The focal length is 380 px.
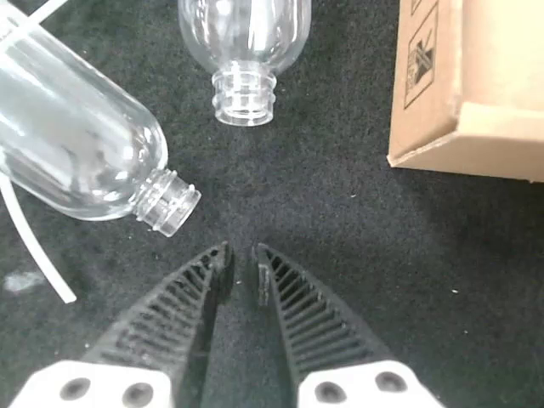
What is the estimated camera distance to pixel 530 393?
0.477 ft

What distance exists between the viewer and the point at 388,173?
15.4cm

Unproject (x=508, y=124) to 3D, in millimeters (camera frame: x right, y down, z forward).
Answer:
(57, -18, 92)

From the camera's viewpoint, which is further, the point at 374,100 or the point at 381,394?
the point at 374,100

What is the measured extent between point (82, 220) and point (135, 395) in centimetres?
9.7

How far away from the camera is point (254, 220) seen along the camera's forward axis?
0.508 feet

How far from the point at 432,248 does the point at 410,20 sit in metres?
0.086

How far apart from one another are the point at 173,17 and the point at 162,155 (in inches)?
2.49

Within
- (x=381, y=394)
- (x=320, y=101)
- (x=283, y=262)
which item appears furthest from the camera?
(x=320, y=101)

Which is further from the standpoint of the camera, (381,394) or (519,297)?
(519,297)

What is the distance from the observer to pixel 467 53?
14.8 cm

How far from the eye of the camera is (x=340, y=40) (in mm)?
157

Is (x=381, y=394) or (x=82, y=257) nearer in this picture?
(x=381, y=394)

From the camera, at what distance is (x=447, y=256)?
0.151 m

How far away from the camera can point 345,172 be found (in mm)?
155

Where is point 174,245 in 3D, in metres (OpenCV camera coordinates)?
(-0.037, 0.018, 0.154)

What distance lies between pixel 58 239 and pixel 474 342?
0.551 ft

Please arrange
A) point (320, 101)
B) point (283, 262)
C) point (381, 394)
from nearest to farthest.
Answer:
point (381, 394)
point (283, 262)
point (320, 101)

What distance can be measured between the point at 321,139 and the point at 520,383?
12.1 cm

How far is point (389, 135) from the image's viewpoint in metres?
0.155

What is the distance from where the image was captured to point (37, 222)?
15.5 cm

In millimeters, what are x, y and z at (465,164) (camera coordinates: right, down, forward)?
(67, -12, 132)

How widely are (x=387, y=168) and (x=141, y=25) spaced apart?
11.7 centimetres
